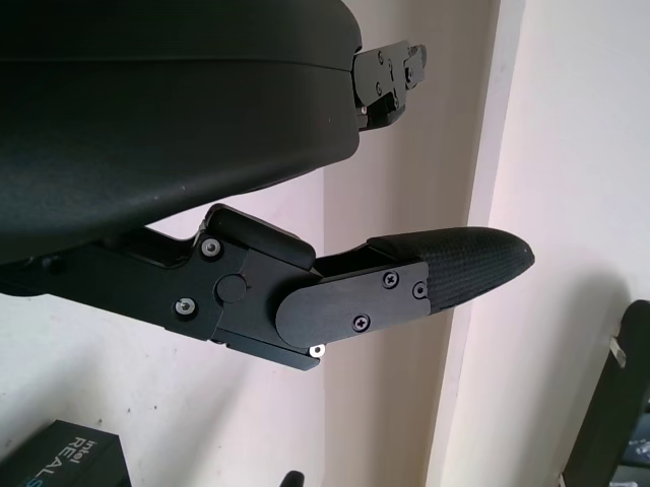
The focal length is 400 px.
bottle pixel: Not visible
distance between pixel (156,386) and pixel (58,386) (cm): 8.2
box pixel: (71,463)
